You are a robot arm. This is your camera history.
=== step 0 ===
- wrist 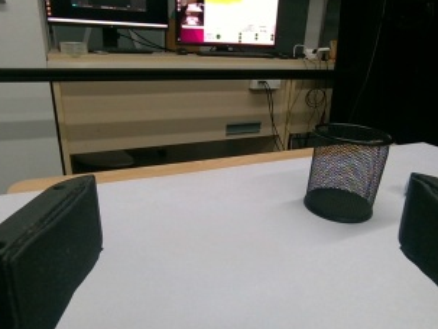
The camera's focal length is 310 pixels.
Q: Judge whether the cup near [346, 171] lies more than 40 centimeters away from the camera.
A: no
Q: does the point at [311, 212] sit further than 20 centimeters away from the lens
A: yes
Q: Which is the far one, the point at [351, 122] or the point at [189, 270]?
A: the point at [351, 122]
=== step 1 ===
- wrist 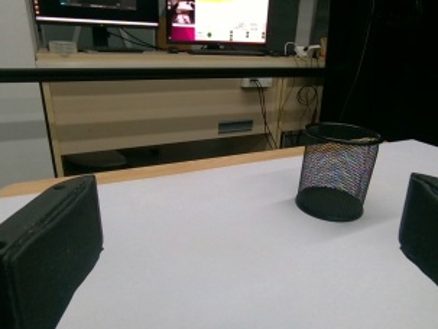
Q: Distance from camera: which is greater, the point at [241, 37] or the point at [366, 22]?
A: the point at [241, 37]
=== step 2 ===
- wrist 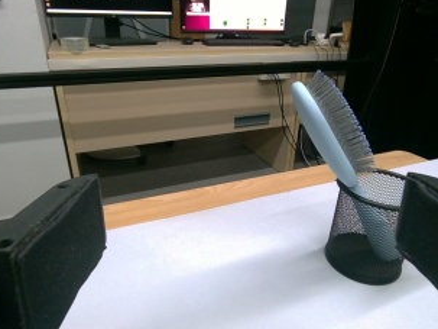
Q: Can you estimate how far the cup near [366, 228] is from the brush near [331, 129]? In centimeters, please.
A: about 10.8 centimeters
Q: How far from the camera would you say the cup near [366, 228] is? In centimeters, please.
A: about 30.9 centimeters
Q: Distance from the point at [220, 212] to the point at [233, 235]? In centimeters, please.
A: about 5.5 centimeters
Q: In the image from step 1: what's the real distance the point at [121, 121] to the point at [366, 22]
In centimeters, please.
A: about 119.3 centimeters
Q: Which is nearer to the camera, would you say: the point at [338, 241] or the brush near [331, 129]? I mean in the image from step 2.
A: the brush near [331, 129]
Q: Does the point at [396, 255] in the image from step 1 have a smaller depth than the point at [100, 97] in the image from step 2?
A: yes
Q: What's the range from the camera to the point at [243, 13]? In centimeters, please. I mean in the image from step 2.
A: about 171.5 centimeters
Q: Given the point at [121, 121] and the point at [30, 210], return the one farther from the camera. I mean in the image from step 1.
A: the point at [121, 121]
